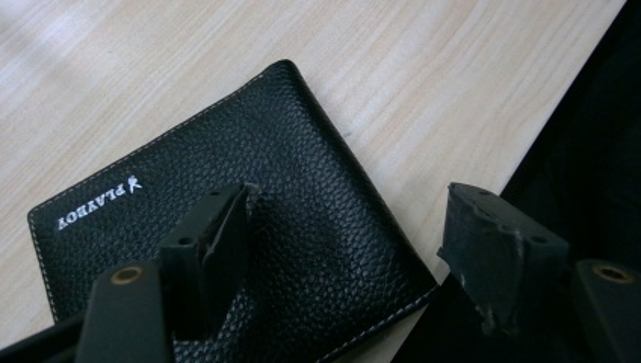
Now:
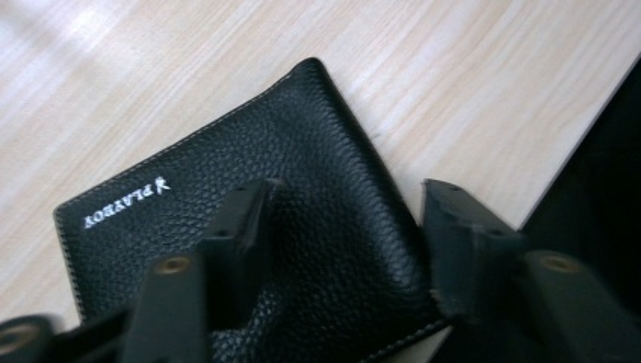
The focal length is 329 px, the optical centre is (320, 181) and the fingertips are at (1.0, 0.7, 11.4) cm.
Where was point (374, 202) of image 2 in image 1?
[346, 197]
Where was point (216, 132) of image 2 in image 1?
[189, 130]
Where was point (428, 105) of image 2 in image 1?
[397, 105]
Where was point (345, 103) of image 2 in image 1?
[318, 104]
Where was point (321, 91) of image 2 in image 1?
[293, 91]
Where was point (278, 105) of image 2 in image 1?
[251, 103]
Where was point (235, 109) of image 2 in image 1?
[207, 108]
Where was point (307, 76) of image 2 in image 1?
[280, 77]
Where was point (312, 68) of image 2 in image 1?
[284, 70]
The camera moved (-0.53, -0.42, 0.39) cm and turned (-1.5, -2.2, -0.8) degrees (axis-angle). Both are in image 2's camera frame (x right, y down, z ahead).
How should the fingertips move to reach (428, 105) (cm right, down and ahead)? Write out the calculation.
Match in image 1: (397, 105)
Lens distortion: small
Without the rotation = (397, 105) rotated by (1.5, 2.2, 0.8) degrees = (412, 96)
Parallax in x = 412 - 428 = -16 px
Pixels from centre = 412 - 320 = 92 px
Depth = (focal length * move right - pixels from centre * move ahead) / parallax = (329 * (-0.53) - 92 * 0.39) / (-16) = (-174.37 - 35.88) / (-16) = -210.25 / (-16) = 13.1 cm
Right of the camera = (x - centre x) * depth / focal length = (428 - 320) * 13.1 / 329 = 4.3 cm
Down from the camera = (y - centre y) * depth / focal length = (105 - 181) * 13.1 / 329 = -3.0 cm
Offset = (right, down, depth) - fingertips = (4.3, -3.0, 13.1) - (1.0, 0.7, 11.4) = (3.3, -3.7, 1.7) cm
Is that point where the fingertips would close? no
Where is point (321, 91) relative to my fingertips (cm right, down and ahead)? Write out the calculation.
Match in image 1: (293, 91)
Lens distortion: small
Without the rotation = (293, 91) rotated by (1.5, 2.2, 0.8) degrees = (307, 82)
Parallax in x = 307 - 321 = -14 px
Pixels from centre = 307 - 320 = -13 px
Depth = (focal length * move right - pixels from centre * move ahead) / parallax = (329 * (-0.53) - (-13) * 0.39) / (-14) = (-174.37 - (-5.07)) / (-14) = -169.3 / (-14) = 12.1 cm
Right of the camera = (x - centre x) * depth / focal length = (321 - 320) * 12.1 / 329 = 0.0 cm
Down from the camera = (y - centre y) * depth / focal length = (91 - 181) * 12.1 / 329 = -3.3 cm
Offset = (right, down, depth) - fingertips = (0.0, -3.3, 12.1) - (1.0, 0.7, 11.4) = (-1.0, -4.0, 0.7) cm
Is that point where the fingertips would close? no
